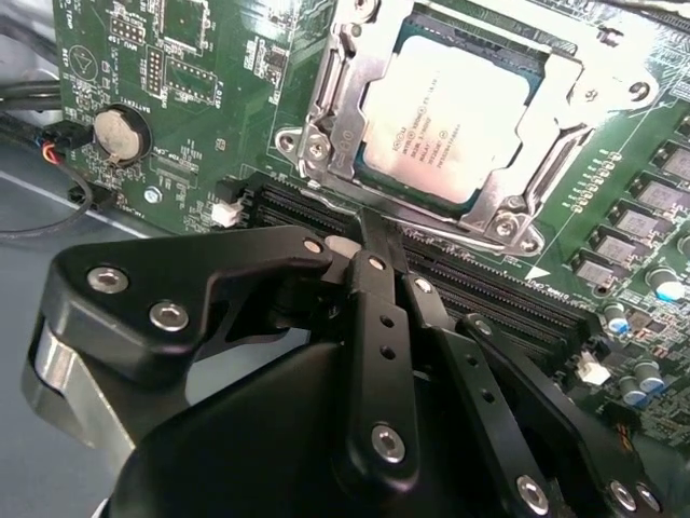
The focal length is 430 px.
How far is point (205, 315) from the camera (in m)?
0.08
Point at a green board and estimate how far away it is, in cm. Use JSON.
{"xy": [194, 65], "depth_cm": 15.0}
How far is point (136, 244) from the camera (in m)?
0.08
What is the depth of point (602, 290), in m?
0.15
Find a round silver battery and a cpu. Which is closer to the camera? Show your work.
Round silver battery: at (119, 133), depth ≈ 16.6 cm
Cpu: at (453, 114), depth ≈ 12.9 cm
Comparison: 12.9 < 16.6
Closer to the camera: cpu
